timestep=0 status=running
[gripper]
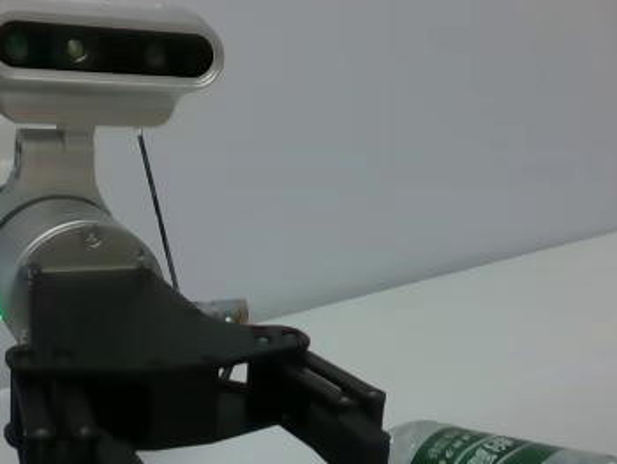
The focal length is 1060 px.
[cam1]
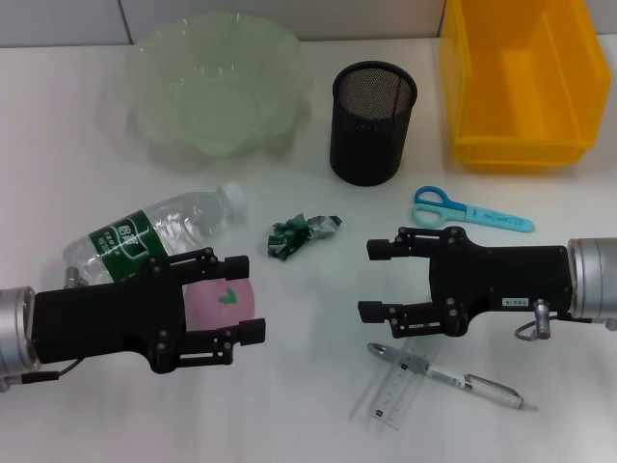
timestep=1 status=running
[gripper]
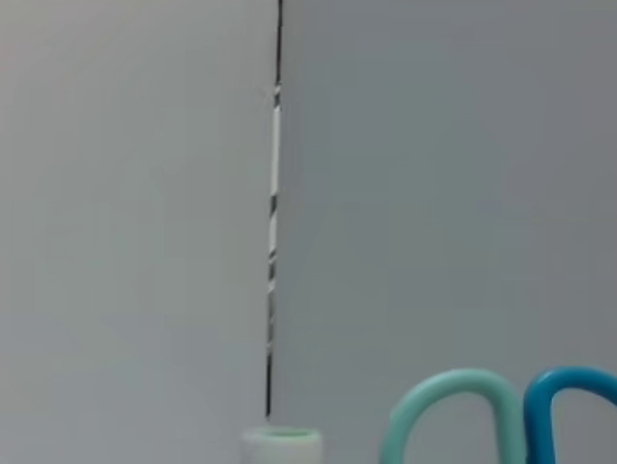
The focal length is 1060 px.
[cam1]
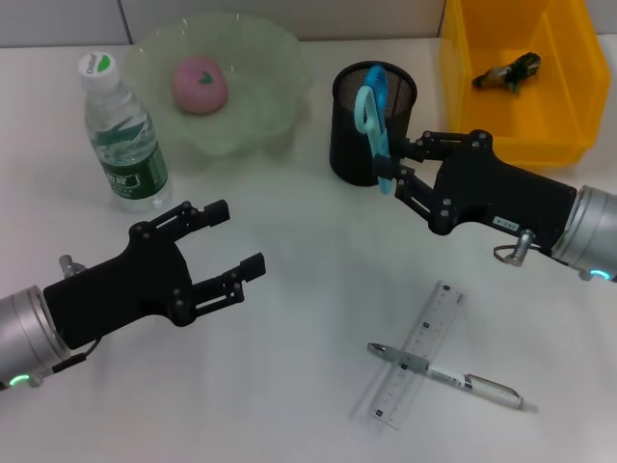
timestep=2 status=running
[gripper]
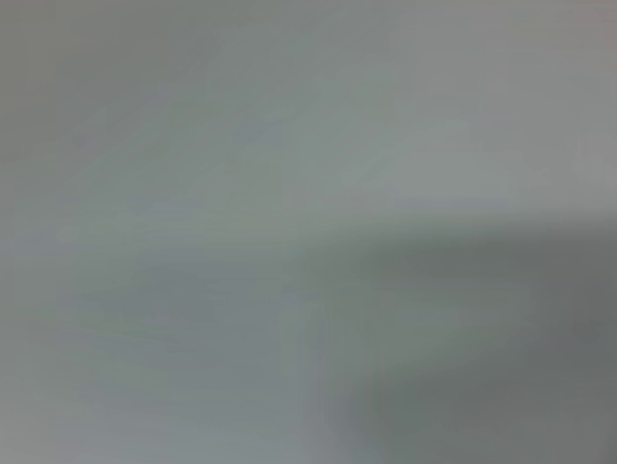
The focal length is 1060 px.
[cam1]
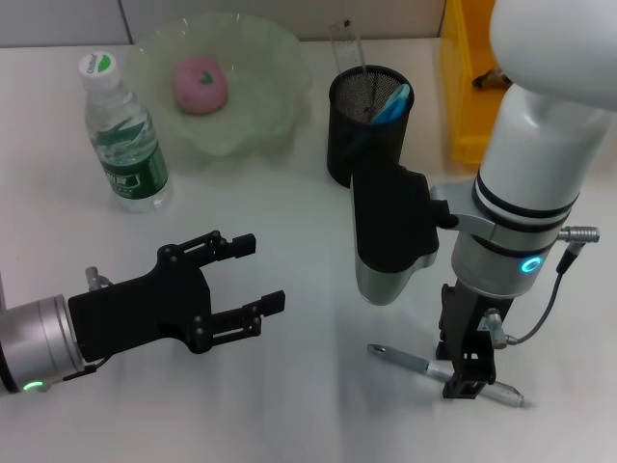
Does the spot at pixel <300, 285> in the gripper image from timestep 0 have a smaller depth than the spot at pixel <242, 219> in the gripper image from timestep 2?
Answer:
No.
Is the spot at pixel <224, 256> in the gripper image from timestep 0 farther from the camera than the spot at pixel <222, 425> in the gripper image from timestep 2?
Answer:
Yes.
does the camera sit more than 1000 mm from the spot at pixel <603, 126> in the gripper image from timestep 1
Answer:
No.
